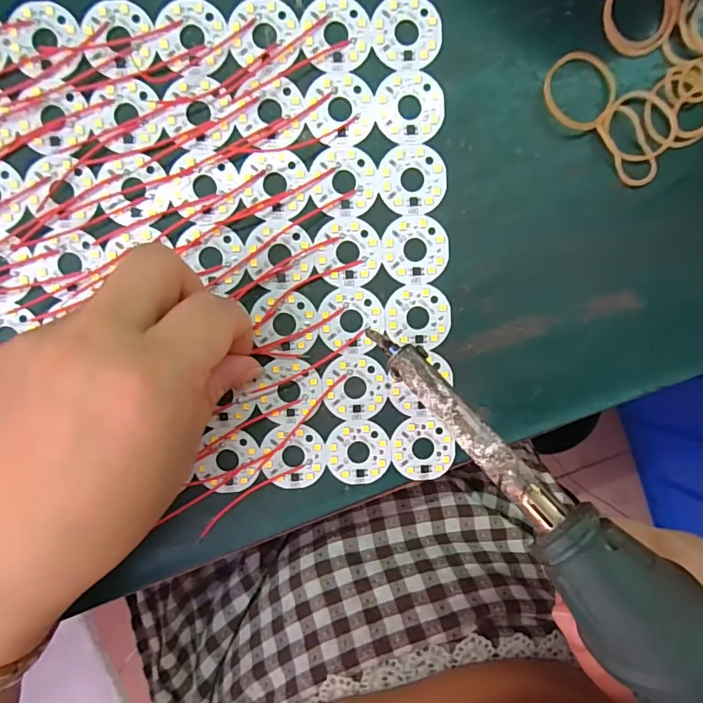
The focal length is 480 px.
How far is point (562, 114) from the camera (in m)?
0.211
